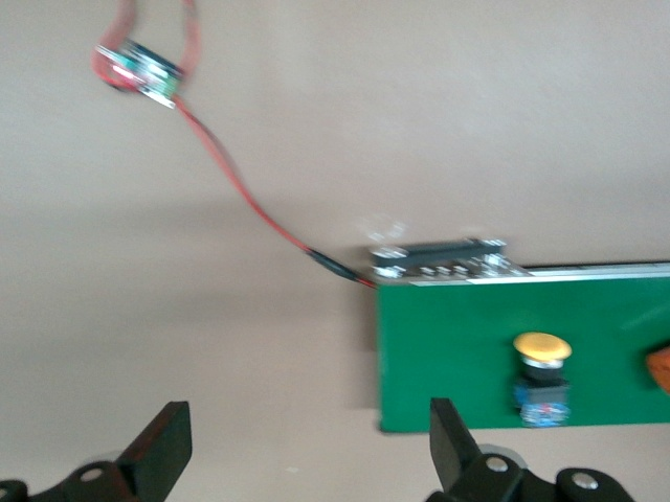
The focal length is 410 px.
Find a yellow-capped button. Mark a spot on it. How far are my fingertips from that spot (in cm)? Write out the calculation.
Where the fingertips would meet: at (312, 408), depth ≈ 16.4 cm
Yellow-capped button: at (542, 347), depth ≈ 35.0 cm
Forward = object depth − fingertip depth = 35.0 − 16.4 = 18.6 cm
Right of the fingertips ≈ 18.8 cm
Down from the fingertips ≈ 1.8 cm
Straight-line distance = √(forward² + right² + down²) = √(18.6² + 18.8² + 1.8²) = 26.5 cm
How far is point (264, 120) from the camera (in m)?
0.379
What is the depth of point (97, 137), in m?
0.382
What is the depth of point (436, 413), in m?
0.139
